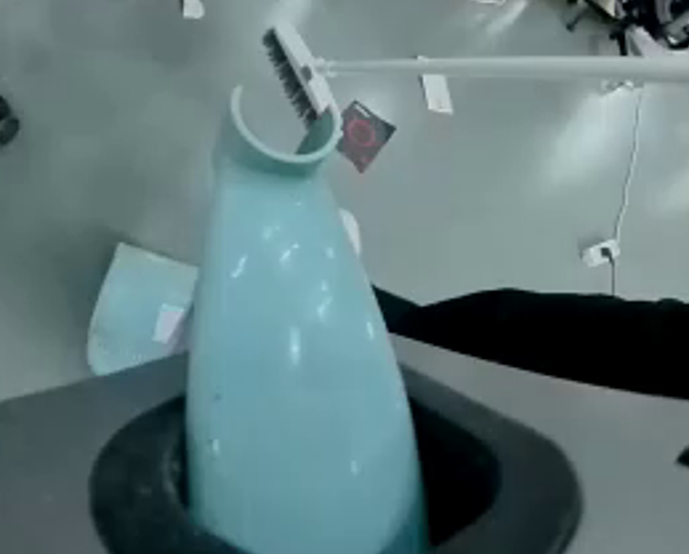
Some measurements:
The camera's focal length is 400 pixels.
> How far away from the viewer does the surface at (25, 358) sit? Answer in a sentence.
It's 59.9 cm away.
> what is distance of the surface at (51, 379) to the camera
Tell me briefly.
Roughly 61.4 cm from the viewpoint.
> I need to know: is the surface at (339, 81) over 40 cm from the camera? Yes or no?
yes
> how far away is the surface at (618, 249) from the camera in this shot
Tell me briefly.
129.0 cm from the camera.
> distance from camera to the surface at (432, 46)? Tell me briefly.
Maybe 119.0 cm.
> Depth difference? the surface at (597, 17) vs. the surface at (506, 118). Tell me briefly.
Close to 69.4 cm.
> What's the as-the-crow-flies distance from the surface at (432, 46) to the surface at (25, 358)? Tell me briefly.
Close to 139.0 cm.
